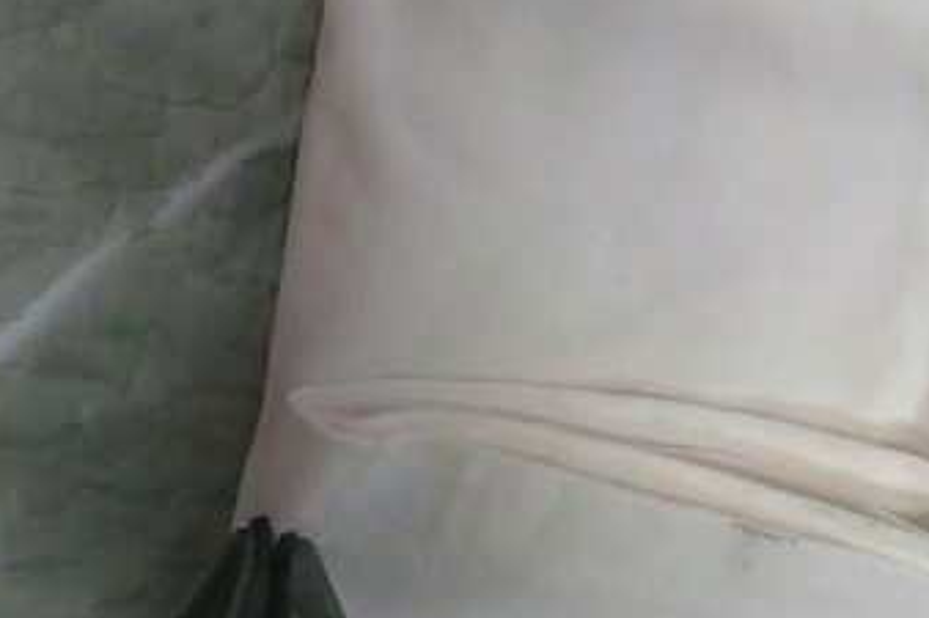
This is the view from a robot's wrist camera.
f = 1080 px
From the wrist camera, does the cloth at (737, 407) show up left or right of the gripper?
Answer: Right.
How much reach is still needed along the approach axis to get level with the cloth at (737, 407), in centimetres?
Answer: 3.4 centimetres.
